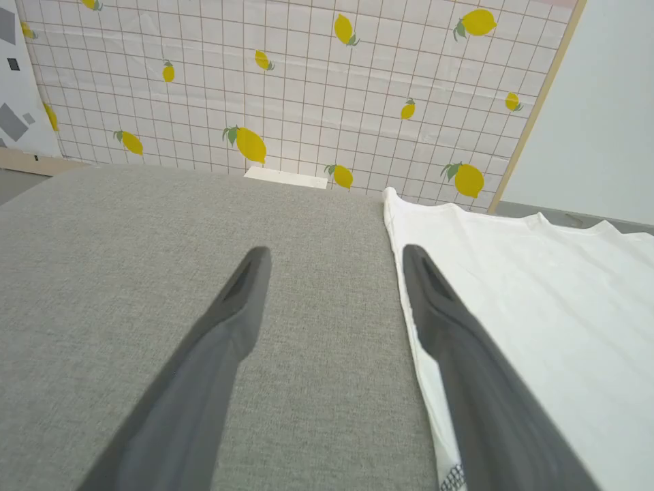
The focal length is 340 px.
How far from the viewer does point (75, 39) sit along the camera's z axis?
0.769 meters

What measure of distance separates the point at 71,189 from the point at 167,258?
0.597 ft

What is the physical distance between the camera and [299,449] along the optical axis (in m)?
0.172

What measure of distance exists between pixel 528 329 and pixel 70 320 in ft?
1.064

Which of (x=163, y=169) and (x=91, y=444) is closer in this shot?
(x=91, y=444)

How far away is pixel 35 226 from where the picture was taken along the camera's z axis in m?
0.295

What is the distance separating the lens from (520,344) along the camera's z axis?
24.1 cm

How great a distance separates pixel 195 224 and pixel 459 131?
734 mm

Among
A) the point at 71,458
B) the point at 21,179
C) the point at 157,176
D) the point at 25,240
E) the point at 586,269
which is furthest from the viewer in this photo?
the point at 21,179

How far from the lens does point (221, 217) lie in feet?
1.093

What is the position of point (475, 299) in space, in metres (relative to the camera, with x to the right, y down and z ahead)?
(0.120, 0.043, 0.274)

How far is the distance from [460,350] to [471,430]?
1.9 cm

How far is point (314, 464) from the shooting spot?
167 mm

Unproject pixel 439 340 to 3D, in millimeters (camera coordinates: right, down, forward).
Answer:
(32, 27, 98)

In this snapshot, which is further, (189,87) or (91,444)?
(189,87)

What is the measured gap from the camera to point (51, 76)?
0.828 m

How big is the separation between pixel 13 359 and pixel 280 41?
0.775m

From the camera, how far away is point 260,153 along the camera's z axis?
911 millimetres

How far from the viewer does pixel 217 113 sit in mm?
856

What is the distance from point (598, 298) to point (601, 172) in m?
0.998

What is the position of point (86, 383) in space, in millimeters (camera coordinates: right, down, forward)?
(-135, 77, 184)

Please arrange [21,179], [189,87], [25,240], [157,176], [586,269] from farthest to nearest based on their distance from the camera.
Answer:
1. [21,179]
2. [189,87]
3. [157,176]
4. [586,269]
5. [25,240]

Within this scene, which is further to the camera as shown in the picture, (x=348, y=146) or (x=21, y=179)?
(x=21, y=179)
